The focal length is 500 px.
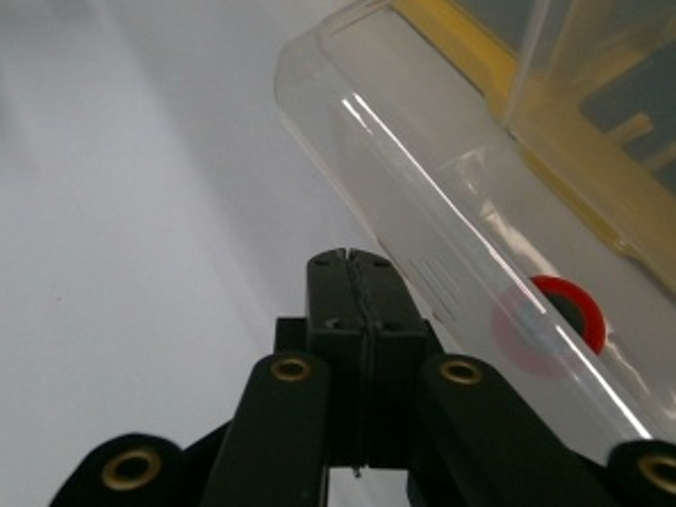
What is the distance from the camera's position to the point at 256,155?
0.221 meters

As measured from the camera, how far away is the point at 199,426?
0.174 metres

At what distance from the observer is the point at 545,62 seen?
0.594ft

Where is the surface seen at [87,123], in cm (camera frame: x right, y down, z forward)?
(-12.8, -6.6, 24.2)

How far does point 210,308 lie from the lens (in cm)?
19.3

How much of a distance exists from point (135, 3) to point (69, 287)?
0.176 meters

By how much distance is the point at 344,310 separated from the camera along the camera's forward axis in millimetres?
87

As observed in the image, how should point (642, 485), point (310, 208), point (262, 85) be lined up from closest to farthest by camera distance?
point (642, 485) → point (310, 208) → point (262, 85)

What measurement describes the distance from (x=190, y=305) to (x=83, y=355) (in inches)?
1.87

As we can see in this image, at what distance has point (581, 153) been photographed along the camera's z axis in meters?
0.178

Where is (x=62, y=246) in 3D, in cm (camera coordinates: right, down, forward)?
(-12.4, -0.3, 21.3)

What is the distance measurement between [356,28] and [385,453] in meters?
0.217

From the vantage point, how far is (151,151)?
0.230 meters

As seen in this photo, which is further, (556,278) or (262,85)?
(262,85)

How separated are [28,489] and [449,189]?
0.196 metres

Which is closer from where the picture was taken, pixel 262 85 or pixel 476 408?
pixel 476 408

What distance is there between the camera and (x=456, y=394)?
0.069 meters
